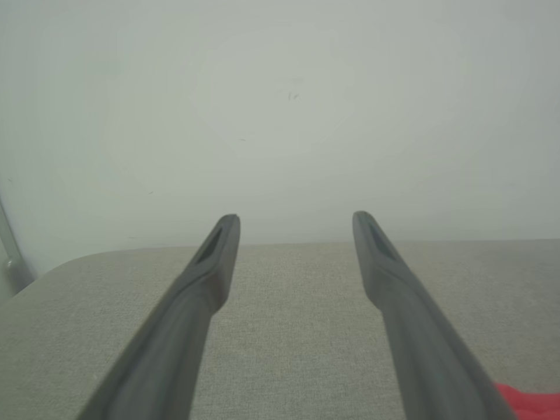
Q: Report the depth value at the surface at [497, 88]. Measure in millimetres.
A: 551
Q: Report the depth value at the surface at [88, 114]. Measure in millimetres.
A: 597
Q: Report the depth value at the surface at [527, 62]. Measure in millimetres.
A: 529
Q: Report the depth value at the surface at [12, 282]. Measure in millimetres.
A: 715
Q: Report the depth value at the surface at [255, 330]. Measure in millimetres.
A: 315
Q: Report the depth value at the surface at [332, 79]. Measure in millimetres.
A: 556
